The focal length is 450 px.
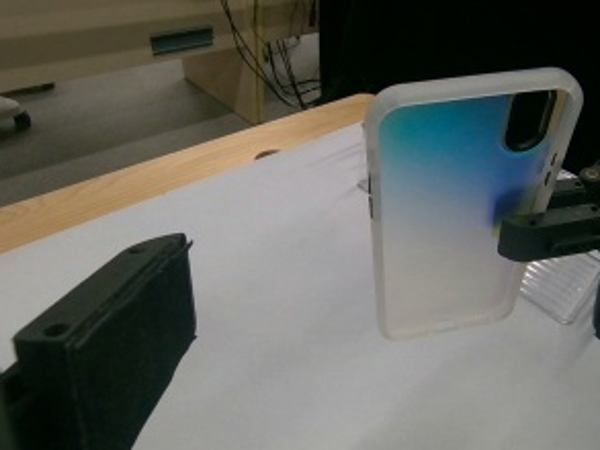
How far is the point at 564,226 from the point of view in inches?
6.80

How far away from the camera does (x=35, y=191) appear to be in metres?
1.479

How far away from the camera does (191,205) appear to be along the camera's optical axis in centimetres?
45.1

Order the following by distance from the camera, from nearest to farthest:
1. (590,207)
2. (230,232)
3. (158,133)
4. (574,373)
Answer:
(590,207) → (574,373) → (230,232) → (158,133)

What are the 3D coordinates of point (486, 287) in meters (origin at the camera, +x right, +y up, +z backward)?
(0.096, -0.032, -0.219)

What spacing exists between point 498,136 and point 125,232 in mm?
350

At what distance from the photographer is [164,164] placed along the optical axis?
0.543 metres

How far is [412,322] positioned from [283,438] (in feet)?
0.383

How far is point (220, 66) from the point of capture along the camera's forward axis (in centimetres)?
187.3

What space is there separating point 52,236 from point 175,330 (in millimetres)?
379

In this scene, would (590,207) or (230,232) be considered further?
(230,232)

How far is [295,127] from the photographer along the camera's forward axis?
0.620 m

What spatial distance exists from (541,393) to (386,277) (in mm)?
189

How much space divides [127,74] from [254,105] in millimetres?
745

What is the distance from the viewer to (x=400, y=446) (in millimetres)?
272

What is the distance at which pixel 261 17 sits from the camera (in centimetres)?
161.2

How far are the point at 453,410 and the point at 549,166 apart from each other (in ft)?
0.635

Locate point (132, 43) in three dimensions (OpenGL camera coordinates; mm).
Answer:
(-505, 551, -1406)

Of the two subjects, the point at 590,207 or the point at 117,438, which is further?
the point at 590,207

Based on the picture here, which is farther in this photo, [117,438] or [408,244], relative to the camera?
[408,244]

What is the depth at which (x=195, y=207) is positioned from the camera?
45.0 centimetres

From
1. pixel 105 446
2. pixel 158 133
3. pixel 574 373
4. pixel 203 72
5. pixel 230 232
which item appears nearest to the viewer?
pixel 105 446

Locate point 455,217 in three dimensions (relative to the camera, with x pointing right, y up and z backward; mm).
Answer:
(67, 3, -186)
